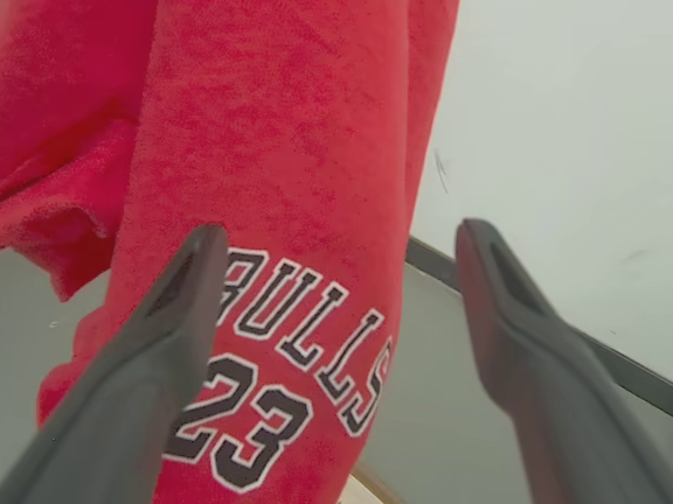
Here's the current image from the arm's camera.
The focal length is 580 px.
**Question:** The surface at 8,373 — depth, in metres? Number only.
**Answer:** 0.706

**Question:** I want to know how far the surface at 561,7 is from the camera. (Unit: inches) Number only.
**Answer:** 23.3

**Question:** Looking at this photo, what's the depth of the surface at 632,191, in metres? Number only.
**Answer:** 0.656

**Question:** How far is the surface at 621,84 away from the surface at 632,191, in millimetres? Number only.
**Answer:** 119

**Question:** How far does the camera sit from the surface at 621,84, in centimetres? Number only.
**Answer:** 62.2

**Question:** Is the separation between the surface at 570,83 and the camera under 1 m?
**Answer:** Yes

